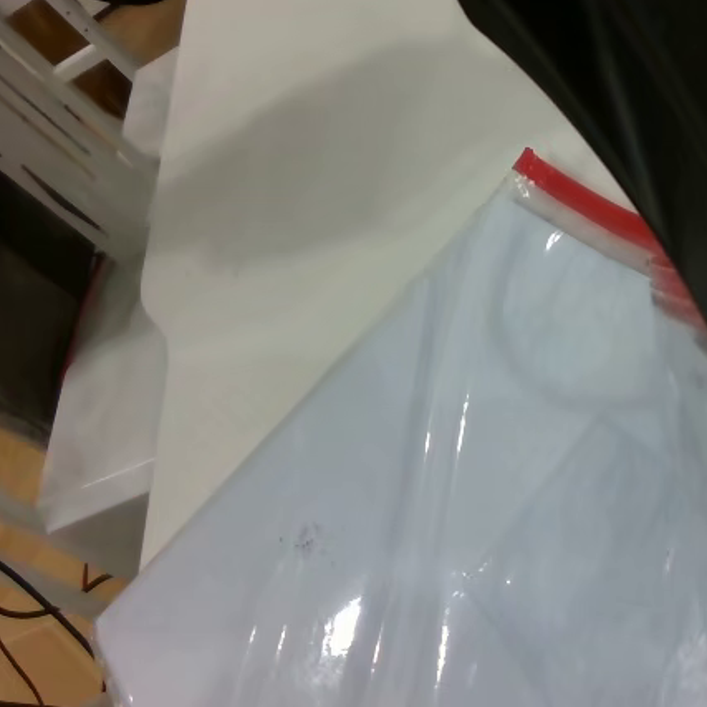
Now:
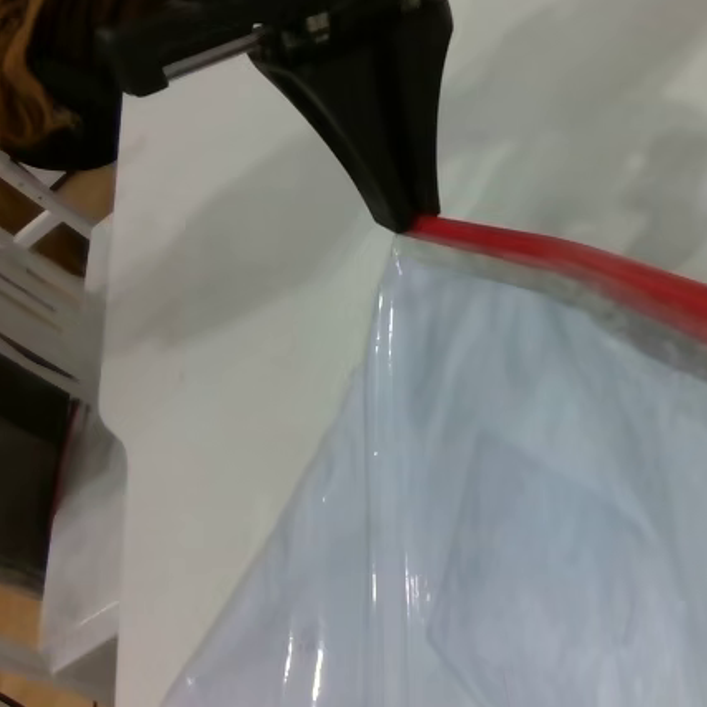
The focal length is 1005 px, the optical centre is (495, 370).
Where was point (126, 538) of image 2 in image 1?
[160, 448]
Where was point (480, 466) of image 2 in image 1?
[592, 458]
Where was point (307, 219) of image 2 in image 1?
[401, 118]
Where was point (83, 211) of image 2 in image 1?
[128, 50]
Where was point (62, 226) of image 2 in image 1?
[105, 63]
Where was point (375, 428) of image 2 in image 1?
[464, 385]
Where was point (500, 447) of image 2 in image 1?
[619, 442]
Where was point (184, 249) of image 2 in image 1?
[253, 127]
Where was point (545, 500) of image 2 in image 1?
[670, 518]
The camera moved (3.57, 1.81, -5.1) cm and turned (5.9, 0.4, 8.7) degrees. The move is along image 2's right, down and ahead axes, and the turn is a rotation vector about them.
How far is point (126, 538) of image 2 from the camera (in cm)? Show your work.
Same point in image 1: (160, 448)
Lens distortion: small
Without the rotation = (160, 448) rotated by (-5.9, -0.4, -8.7) degrees = (171, 605)
Parallax in y = 605 - 538 = 67 px
Pixels from centre = 605 - 370 = 235 px
Depth = (focal length · move down - pixels from centre · move ahead) / parallax = (1005 · 1.81 - 235 · (-5.1)) / 67 = (1819.05 - (-1198.5)) / 67 = 3017.55 / 67 = 45.0 cm
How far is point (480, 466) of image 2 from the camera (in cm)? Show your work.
Same point in image 1: (592, 458)
Lens distortion: small
Without the rotation = (592, 458) rotated by (-5.9, -0.4, -8.7) degrees = (606, 548)
Parallax in x = 606 - 480 = 126 px
Pixels from centre = 606 - 495 = 111 px
Depth = (focal length · move right - pixels from centre · move ahead) / parallax = (1005 · 3.57 - 111 · (-5.1)) / 126 = (3587.85 - (-566.1)) / 126 = 4153.95 / 126 = 33.0 cm
